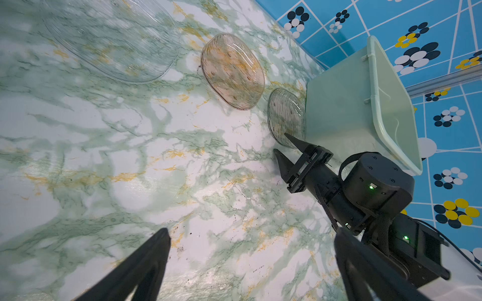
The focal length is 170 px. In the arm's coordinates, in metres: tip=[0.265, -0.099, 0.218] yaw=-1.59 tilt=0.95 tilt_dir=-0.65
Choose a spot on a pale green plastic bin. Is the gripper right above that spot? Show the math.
Pale green plastic bin: at (359, 115)
Where the gripper would land: (162, 206)
Gap right in the image ≈ 0.338 m
Gap up in the image ≈ 0.167 m
Image right, in the arm's axes = (cos(yaw), sin(yaw)) = (cos(-1.59), sin(-1.59)) = (-0.019, -1.000)
Image up, in the arm's axes = (-sin(yaw), cos(yaw)) = (1.000, -0.019)
Move = gap right × image right + gap up × image up = 0.338 × (-0.019, -1.000) + 0.167 × (1.000, -0.019) = (0.161, -0.341) m
Goal = tip + move = (0.265, -0.099) + (0.161, -0.341) = (0.426, -0.440) m
Length of the move = √(0.161² + (-0.341)²) = 0.377 m
Lined up (within 0.02 m)? 0.377 ≥ 0.02, so no
